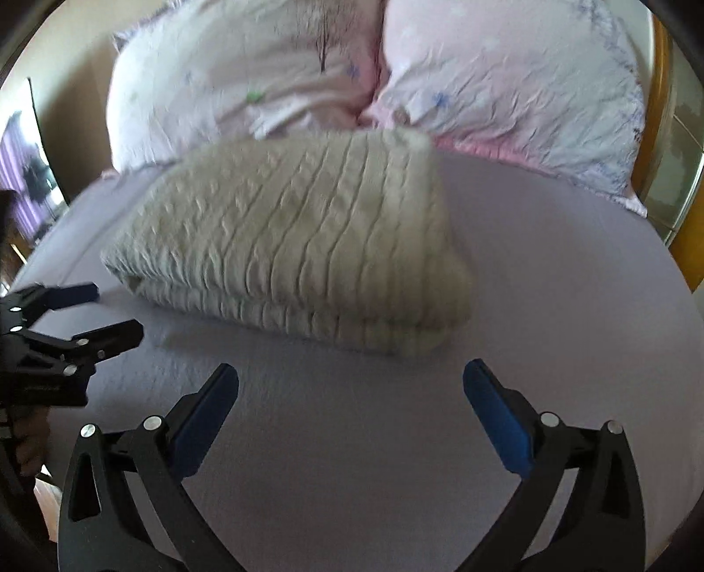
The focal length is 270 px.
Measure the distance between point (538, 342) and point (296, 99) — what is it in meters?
0.339

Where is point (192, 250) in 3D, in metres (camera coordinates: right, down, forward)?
(-0.074, -0.017, 0.112)

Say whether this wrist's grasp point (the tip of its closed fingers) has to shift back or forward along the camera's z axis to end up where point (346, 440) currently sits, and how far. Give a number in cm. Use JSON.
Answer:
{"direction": "back", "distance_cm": 2.6}

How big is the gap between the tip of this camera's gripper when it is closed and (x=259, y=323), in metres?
0.051

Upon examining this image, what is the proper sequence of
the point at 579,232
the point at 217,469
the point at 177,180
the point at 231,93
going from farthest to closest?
the point at 231,93 → the point at 579,232 → the point at 177,180 → the point at 217,469

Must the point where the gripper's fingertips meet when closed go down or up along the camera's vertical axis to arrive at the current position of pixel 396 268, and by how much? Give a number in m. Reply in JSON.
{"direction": "up", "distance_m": 0.043}

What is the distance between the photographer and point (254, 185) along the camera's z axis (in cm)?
13.9

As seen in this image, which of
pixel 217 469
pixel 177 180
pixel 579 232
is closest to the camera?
pixel 217 469

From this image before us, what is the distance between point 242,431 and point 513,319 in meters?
0.154

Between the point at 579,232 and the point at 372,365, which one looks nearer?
the point at 372,365

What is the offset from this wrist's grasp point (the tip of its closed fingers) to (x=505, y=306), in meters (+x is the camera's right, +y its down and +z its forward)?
(0.089, -0.025, 0.012)

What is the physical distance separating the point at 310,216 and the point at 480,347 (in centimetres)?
10.7

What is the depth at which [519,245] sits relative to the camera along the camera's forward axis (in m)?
0.174

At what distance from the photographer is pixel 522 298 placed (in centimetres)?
14.4

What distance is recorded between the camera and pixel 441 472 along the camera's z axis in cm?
9.0

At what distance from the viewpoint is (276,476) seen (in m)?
0.091

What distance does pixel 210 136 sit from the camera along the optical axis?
0.965 ft

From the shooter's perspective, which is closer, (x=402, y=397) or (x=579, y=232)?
(x=402, y=397)

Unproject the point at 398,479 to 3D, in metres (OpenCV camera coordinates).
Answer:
(0.020, 0.079, 0.090)

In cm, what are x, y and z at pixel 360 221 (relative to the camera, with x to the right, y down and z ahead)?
(0.4, -2.9, 11.8)

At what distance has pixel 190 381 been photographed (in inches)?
4.69

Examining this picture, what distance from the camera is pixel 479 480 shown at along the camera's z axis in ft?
0.279

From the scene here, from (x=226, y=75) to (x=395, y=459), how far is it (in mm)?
406

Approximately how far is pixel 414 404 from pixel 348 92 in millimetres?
339

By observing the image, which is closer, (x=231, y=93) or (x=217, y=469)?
(x=217, y=469)

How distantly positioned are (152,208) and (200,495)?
0.165 meters

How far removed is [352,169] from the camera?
14.7cm
